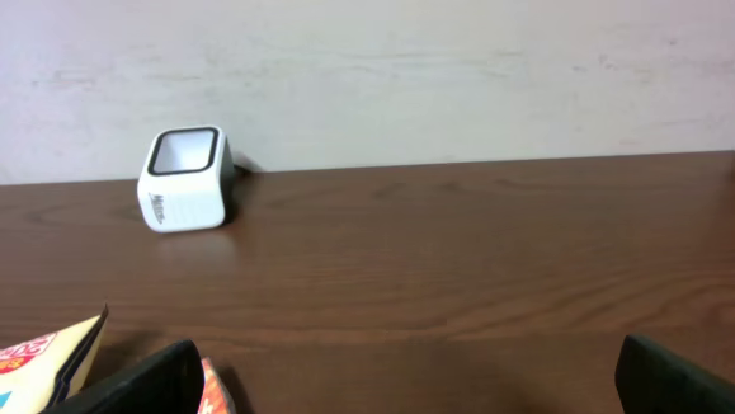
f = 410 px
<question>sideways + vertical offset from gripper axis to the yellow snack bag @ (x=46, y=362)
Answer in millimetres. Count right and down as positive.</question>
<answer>[-223, 111]</answer>
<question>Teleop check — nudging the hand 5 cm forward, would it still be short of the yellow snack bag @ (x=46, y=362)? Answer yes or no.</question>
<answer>yes</answer>
